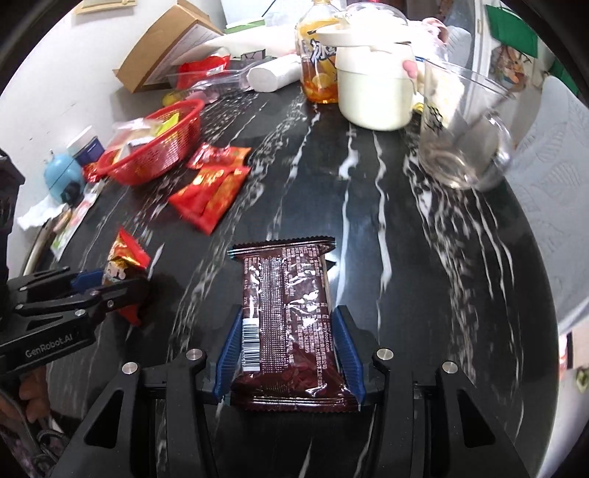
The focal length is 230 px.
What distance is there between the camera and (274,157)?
227 mm

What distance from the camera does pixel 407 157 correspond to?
201 millimetres

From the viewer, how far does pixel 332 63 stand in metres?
0.239

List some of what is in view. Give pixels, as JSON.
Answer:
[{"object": "glass mug", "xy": [464, 140]}]

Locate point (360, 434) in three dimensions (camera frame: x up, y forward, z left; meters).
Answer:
(-0.098, 0.087, -0.038)

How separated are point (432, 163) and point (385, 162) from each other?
0.048 m

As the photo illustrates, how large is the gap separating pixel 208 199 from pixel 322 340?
14.5 centimetres

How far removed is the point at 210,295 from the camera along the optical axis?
14.8cm

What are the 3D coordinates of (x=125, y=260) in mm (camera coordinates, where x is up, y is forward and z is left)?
(-7, 132, 118)

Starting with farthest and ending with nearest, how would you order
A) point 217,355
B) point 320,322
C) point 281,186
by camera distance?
point 281,186
point 320,322
point 217,355

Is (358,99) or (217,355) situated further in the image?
(358,99)

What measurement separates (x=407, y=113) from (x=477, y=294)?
0.696 feet

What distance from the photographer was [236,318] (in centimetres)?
10.3

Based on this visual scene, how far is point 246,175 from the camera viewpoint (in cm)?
20.7

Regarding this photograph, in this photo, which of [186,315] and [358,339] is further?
[186,315]

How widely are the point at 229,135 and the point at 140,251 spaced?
0.213 m

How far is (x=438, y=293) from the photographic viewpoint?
0.123 meters

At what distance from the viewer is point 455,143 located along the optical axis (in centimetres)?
13.2
